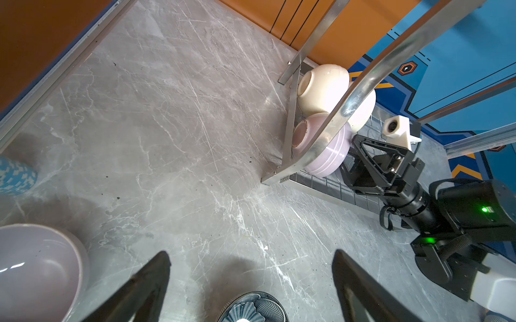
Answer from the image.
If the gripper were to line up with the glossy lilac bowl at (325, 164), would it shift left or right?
right
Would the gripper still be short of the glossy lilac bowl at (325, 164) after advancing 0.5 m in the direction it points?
no
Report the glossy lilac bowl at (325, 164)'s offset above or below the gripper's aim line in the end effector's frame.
0.054 m down
